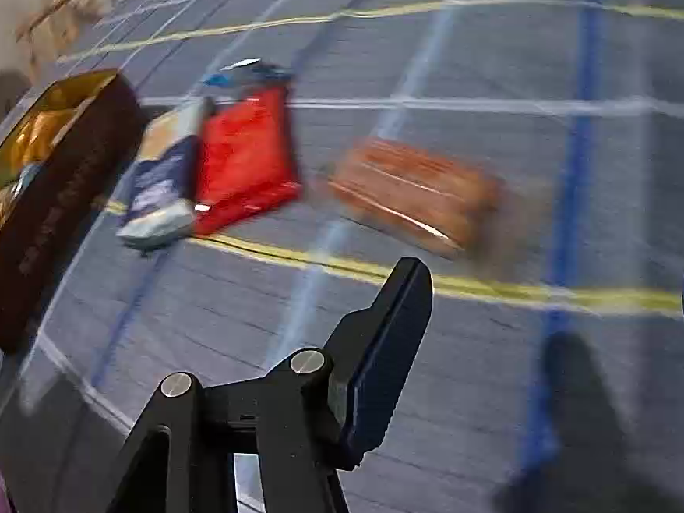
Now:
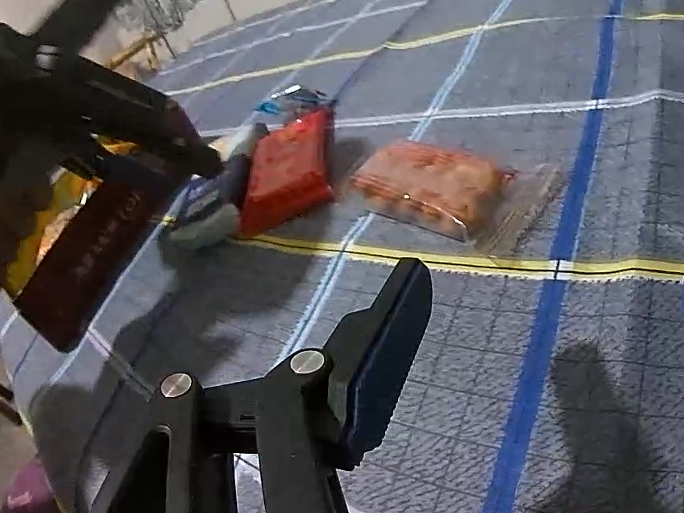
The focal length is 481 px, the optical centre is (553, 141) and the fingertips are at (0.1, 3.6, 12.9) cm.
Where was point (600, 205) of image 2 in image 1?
[594, 225]
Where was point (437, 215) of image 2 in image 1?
[422, 231]
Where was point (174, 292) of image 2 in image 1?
[127, 297]
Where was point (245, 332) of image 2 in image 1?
[213, 351]
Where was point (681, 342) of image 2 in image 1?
[683, 376]
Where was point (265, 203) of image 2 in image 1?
[223, 198]
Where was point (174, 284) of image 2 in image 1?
[127, 287]
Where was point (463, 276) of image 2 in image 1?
[454, 299]
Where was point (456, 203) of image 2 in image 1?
[441, 217]
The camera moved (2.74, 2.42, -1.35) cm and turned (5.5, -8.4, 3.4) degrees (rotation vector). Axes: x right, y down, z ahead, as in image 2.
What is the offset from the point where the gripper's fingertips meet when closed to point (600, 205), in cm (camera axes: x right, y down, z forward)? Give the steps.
In image 1: (594, 225)
Lens distortion: small
With the camera's turn undone = (594, 225) rotated by (-5.5, 8.4, -3.4) degrees = (675, 271)
Parallax in x = 675 - 600 = 75 px
Pixels from centre = 675 - 553 = 122 px
Depth = (focal length × move right - pixels from centre × move ahead) / parallax = (481 × 2.74 - 122 × (-1.35)) / 75 = (1317.94 - (-164.7)) / 75 = 1482.64 / 75 = 19.8 cm
Right of the camera = (x - centre x) × depth / focal length = (600 - 553) × 19.8 / 481 = 1.9 cm
Down from the camera = (y - centre y) × depth / focal length = (205 - 141) × 19.8 / 481 = 2.6 cm
From the fingertips = (right, down, depth) - fingertips = (1.9, 2.6, 19.8) - (0.1, 3.6, 12.9) = (1.8, -1.0, 6.9) cm
Between the fingers? no
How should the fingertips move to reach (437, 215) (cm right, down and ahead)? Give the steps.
In image 1: (422, 231)
Lens distortion: small
With the camera's turn undone = (422, 231) rotated by (-5.5, 8.4, -3.4) degrees = (500, 282)
Parallax in y = 282 - 215 = 67 px
Pixels from centre = 282 - 141 = 141 px
Depth = (focal length × move down - pixels from centre × move ahead) / parallax = (481 × 2.42 - 141 × (-1.35)) / 67 = (1164.02 - (-190.35)) / 67 = 1354.37 / 67 = 20.2 cm
Right of the camera ≈ -5.0 cm
Down from the camera ≈ 3.2 cm
From the fingertips = (right, down, depth) - fingertips = (-5.0, 3.2, 20.2) - (0.1, 3.6, 12.9) = (-5.1, -0.4, 7.3) cm
Between the fingers? no
